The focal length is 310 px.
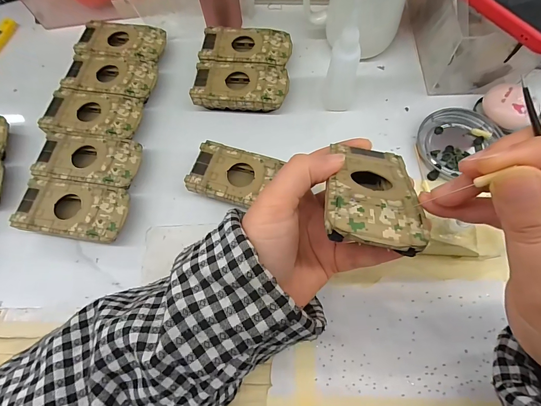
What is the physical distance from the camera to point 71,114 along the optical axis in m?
0.314

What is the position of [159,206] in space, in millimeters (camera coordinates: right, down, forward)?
(-105, 4, 295)

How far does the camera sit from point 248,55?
0.331 metres

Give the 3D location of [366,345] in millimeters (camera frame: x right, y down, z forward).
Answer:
(75, 111, 242)

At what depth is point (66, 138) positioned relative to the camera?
0.302 m

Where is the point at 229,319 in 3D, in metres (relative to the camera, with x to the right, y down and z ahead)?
(-0.020, 0.057, 0.153)

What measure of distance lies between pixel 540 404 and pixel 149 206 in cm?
30.3

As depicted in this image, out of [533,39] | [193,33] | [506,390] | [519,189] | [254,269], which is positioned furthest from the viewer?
[193,33]

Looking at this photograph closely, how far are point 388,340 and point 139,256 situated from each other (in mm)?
220

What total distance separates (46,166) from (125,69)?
12.9 centimetres

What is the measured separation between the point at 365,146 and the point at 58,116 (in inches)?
11.80

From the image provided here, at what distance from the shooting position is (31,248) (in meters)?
0.282

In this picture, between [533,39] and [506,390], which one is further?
[533,39]

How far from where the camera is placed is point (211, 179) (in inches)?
10.92

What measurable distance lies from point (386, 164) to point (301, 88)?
17.8cm

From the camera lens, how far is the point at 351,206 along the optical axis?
0.516ft

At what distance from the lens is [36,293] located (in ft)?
0.902

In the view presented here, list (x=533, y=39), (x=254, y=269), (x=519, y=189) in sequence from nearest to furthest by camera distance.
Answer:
1. (x=519, y=189)
2. (x=254, y=269)
3. (x=533, y=39)

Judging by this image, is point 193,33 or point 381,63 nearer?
point 381,63

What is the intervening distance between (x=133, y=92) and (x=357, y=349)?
32.0 centimetres

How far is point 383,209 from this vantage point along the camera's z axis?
15.8 cm

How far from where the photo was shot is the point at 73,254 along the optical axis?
0.282 meters

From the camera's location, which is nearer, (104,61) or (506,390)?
(506,390)
